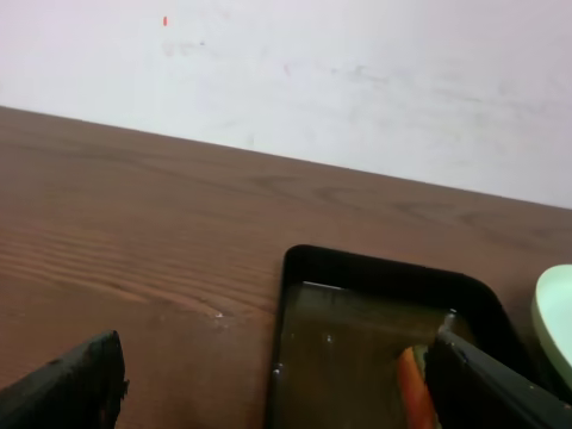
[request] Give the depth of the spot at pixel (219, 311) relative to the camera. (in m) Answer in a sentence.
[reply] The spot at pixel (219, 311) has a depth from the camera of 0.316 m.
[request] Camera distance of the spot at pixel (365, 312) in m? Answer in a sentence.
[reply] Relative to the camera, the spot at pixel (365, 312) sits at a depth of 0.342 m.
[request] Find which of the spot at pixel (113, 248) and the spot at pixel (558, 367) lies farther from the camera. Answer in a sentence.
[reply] Between the spot at pixel (113, 248) and the spot at pixel (558, 367), the object deeper in the scene is the spot at pixel (113, 248).
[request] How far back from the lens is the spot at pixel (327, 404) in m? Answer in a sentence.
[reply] The camera is separated from the spot at pixel (327, 404) by 0.261 m.
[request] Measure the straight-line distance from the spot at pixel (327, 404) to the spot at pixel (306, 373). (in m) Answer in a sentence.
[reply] The 3D distance between the spot at pixel (327, 404) and the spot at pixel (306, 373) comes to 0.026 m.
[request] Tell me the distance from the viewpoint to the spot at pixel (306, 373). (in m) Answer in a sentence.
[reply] The photo places the spot at pixel (306, 373) at a depth of 0.279 m.
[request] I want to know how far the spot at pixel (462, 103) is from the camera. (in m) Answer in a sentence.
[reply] The spot at pixel (462, 103) is at a depth of 0.551 m.
